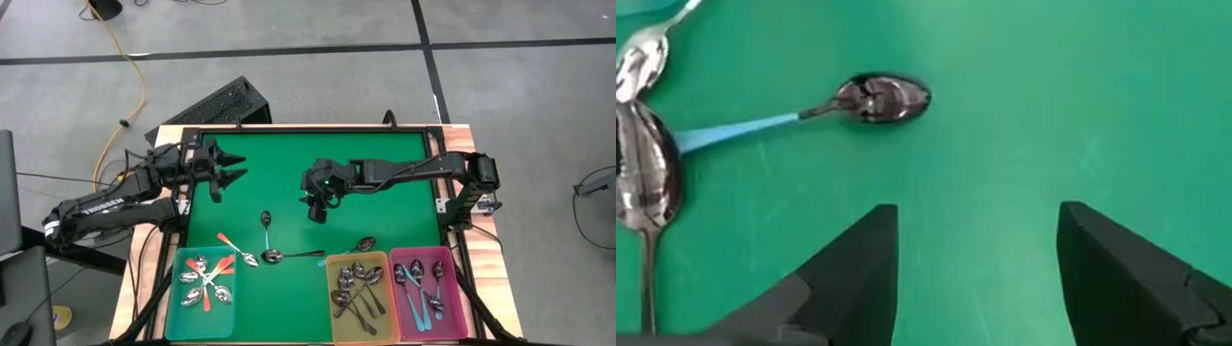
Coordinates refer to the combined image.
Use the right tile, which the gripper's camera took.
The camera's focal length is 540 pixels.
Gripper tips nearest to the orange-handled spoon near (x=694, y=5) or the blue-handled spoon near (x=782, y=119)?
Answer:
the blue-handled spoon
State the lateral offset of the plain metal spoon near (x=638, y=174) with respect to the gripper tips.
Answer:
left 0.151 meters
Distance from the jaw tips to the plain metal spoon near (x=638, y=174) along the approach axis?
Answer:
~0.147 meters
